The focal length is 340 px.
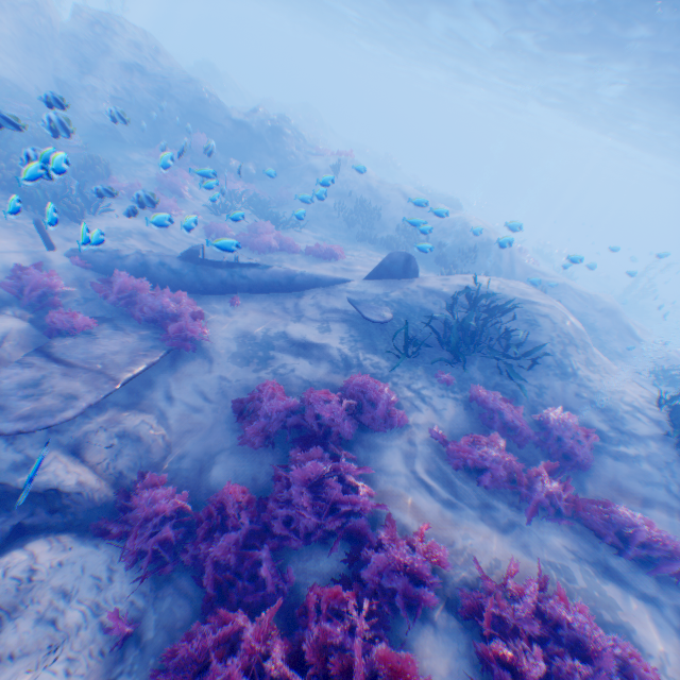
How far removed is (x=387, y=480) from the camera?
5922mm

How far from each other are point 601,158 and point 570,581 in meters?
79.1

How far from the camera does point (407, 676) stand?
3.63 meters

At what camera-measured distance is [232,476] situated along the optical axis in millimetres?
6160

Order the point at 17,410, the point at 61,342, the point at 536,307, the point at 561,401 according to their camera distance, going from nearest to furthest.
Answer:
the point at 17,410 → the point at 61,342 → the point at 561,401 → the point at 536,307

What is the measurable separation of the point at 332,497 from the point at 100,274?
9018 mm

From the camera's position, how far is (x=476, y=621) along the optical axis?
4.25 metres

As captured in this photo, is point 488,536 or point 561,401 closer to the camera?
point 488,536

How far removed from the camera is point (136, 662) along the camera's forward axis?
4207 mm

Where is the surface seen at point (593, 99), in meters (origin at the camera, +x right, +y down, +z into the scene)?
(21.08, -20.02, 28.28)

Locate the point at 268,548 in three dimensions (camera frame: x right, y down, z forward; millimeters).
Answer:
(-1032, 3003, 4891)

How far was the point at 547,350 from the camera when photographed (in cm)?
884

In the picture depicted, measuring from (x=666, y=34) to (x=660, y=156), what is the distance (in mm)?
34579

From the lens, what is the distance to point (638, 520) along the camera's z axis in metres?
5.70

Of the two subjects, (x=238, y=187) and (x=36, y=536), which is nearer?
(x=36, y=536)

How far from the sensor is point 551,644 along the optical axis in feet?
13.0

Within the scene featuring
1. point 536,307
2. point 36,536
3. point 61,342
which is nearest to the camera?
point 36,536

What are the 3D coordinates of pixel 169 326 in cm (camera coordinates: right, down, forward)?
(-392, -31, 782)

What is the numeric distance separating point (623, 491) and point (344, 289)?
26.5 ft

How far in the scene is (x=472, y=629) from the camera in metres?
4.36

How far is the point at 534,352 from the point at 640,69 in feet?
73.3

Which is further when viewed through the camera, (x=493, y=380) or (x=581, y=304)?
(x=581, y=304)

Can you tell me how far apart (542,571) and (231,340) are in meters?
7.57
